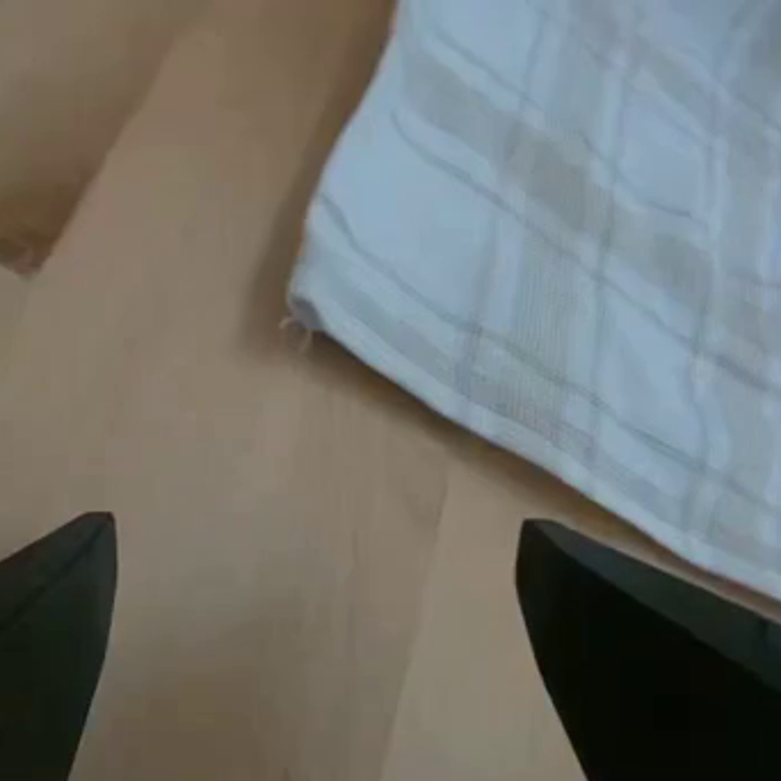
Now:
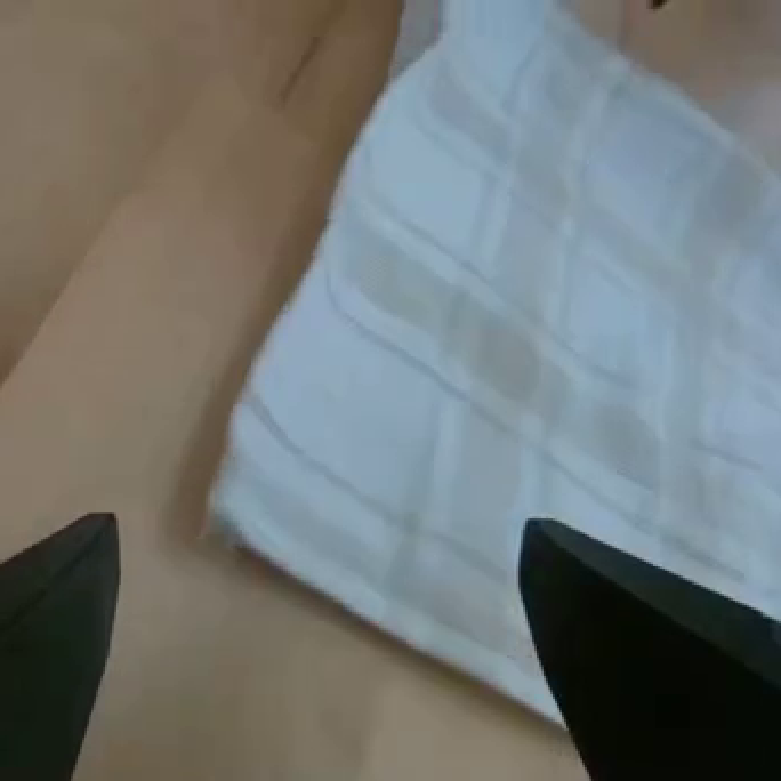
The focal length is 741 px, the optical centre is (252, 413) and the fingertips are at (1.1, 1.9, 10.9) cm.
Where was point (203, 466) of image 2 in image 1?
[282, 257]
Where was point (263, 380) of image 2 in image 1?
[334, 182]
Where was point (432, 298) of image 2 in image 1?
[488, 123]
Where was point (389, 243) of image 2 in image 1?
[444, 67]
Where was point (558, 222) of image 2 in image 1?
[611, 54]
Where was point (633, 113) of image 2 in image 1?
out of view
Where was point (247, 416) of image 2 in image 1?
[321, 215]
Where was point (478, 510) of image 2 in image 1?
[537, 321]
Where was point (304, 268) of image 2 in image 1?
[368, 80]
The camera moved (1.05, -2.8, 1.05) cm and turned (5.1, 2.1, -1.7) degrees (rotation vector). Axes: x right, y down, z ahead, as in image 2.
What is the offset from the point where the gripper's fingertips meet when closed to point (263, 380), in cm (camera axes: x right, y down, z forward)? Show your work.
Same point in image 1: (334, 182)
Lens distortion: small
Without the rotation = (334, 182) rotated by (-5.1, -2.1, 1.7) degrees = (311, 255)
Shift in y = 255 − 380 = -125 px
Pixels from centre = 255 − 413 = -158 px
Depth = (focal length × move down − pixels from centre × move ahead) ÷ shift = (741 × (-2.8) − (-158) × 1.05) ÷ (-125) = (-2074.8 − (-165.9)) ÷ (-125) = -1908.9 ÷ (-125) = 15.3 cm
Right of the camera = (x − centre x) × depth ÷ focal length = (263 − 252) × 15.3 ÷ 741 = 0.2 cm
Down from the camera = (y − centre y) × depth ÷ focal length = (380 − 413) × 15.3 ÷ 741 = -0.7 cm
From the fingertips = (right, down, depth) − fingertips = (0.2, -0.7, 15.3) − (1.1, 1.9, 10.9) = (-0.9, -2.6, 4.4) cm
Between the fingers? no
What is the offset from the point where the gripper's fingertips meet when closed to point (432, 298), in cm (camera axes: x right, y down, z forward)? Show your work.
Same point in image 1: (488, 123)
Lens distortion: small
Without the rotation = (488, 123) rotated by (-5.1, -2.1, 1.7) degrees = (459, 206)
Shift in y = 206 − 298 = -92 px
Pixels from centre = 206 − 413 = -207 px
Depth = (focal length × move down − pixels from centre × move ahead) ÷ shift = (741 × (-2.8) − (-207) × 1.05) ÷ (-92) = (-2074.8 − (-217.35)) ÷ (-92) = -1857.45 ÷ (-92) = 20.2 cm
Right of the camera = (x − centre x) × depth ÷ focal length = (432 − 252) × 20.2 ÷ 741 = 4.9 cm
Down from the camera = (y − centre y) × depth ÷ focal length = (298 − 413) × 20.2 ÷ 741 = -3.1 cm
From the fingertips = (right, down, depth) − fingertips = (4.9, -3.1, 20.2) − (1.1, 1.9, 10.9) = (3.8, -5.0, 9.3) cm
Between the fingers? no
